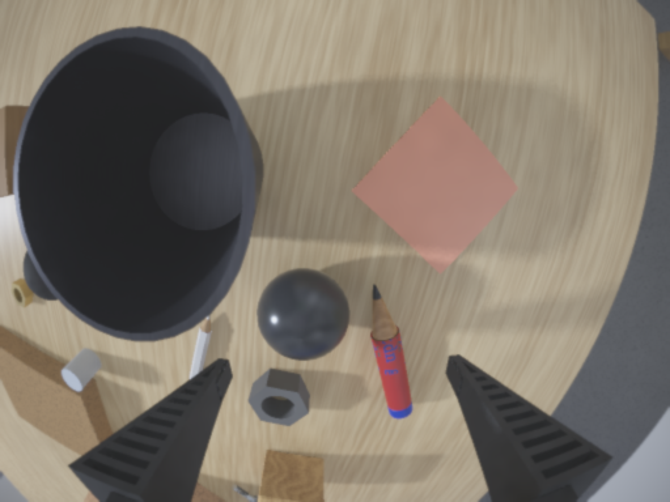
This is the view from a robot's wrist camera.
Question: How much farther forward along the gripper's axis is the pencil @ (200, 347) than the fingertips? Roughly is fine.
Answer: 3 cm.

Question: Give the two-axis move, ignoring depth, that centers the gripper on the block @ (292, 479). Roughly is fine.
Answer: Left 3 cm, down 13 cm.

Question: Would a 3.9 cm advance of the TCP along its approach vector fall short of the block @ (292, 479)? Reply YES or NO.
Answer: NO.

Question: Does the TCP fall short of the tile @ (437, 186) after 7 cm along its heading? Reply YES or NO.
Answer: NO.

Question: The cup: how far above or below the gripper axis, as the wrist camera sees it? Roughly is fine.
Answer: Up 8 cm.

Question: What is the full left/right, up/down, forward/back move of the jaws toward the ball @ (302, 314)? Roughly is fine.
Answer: Left 1 cm, up 3 cm, forward 0 cm.

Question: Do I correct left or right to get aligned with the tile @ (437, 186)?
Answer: Right.

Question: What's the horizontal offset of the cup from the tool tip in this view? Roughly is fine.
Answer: Left 10 cm.

